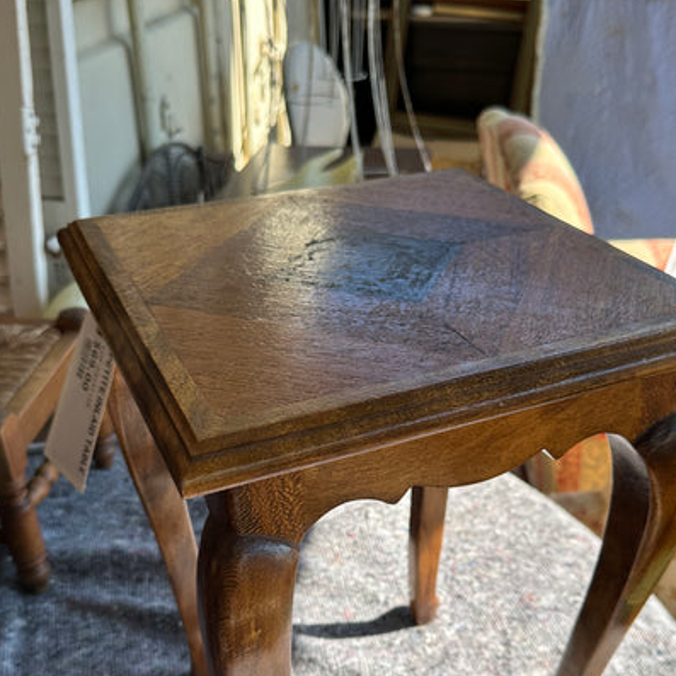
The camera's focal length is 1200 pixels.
**Next, the distance between the spot at pixel x=4, y=469 and the paper price tag at pixel x=80, y=406. [mm]**
237

**How far off is the spot at pixel x=101, y=641 from the spot at pixel x=235, y=348? [mm]**
511

**Which is at less depth: the paper price tag at pixel x=80, y=406 or the spot at pixel x=4, y=469?**
paper price tag at pixel x=80, y=406

**Would you say the spot at pixel x=235, y=348 sits under 500 mm away from the camera? Reply YES or NO.**
NO.

**Give the depth of the spot at pixel x=101, y=641 relative to the camera. [mm]**
1099

**Is the gap between the camera and the spot at pixel x=387, y=601 smaller than 3000 mm? Reply YES or NO.**
YES.

